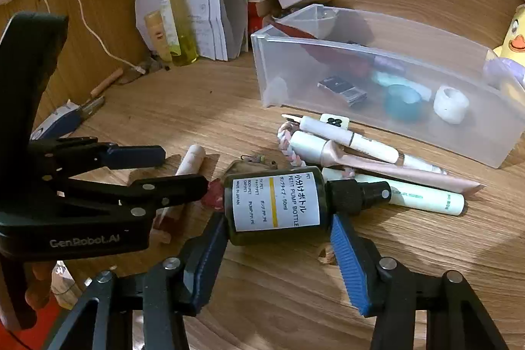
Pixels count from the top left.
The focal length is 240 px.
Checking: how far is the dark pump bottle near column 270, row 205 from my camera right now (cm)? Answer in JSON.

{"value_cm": 11.0}

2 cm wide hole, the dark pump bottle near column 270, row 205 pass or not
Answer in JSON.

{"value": false}

